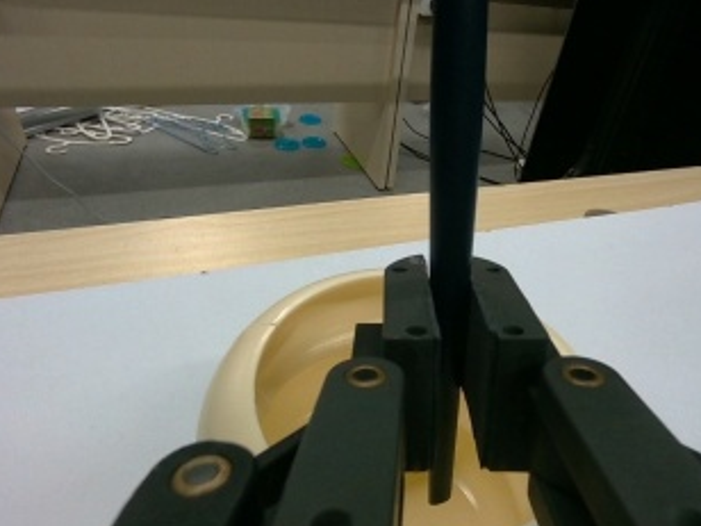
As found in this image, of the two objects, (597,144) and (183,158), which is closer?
(597,144)

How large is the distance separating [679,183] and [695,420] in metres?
0.377

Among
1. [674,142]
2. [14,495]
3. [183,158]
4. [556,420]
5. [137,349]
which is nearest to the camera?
[556,420]

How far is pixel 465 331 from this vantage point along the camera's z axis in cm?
9.6

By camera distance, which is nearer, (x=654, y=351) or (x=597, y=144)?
(x=654, y=351)

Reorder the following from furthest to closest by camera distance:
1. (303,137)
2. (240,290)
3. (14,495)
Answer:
(303,137) > (240,290) > (14,495)

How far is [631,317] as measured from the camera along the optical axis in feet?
0.966

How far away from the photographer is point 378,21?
1.455m

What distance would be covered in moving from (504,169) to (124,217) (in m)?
1.337

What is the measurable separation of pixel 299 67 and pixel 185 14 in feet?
1.066

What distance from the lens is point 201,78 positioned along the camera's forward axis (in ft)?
4.667

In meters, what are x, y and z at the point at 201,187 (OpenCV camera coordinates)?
(-0.499, -0.255, 1.736)

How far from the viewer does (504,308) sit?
0.279 feet

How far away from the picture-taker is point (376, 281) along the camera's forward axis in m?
0.153

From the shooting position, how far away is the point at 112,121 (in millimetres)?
2095

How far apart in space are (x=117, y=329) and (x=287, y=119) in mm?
2135

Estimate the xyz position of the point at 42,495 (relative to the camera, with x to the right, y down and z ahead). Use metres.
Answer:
(-0.112, 0.085, 0.193)

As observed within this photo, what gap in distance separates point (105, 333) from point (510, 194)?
0.353 meters

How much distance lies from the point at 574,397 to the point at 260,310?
229 millimetres

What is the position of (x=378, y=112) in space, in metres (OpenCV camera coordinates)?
(0.102, -0.515, 1.695)

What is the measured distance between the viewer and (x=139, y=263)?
339 millimetres

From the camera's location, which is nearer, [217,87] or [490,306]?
[490,306]

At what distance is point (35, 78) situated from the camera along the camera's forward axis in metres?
1.299
